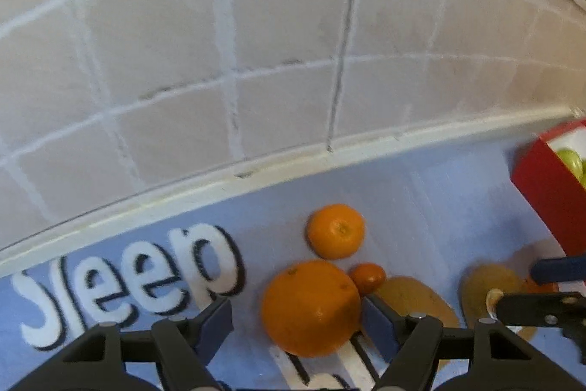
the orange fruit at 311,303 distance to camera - 7 inches
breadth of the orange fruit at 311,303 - 2 inches
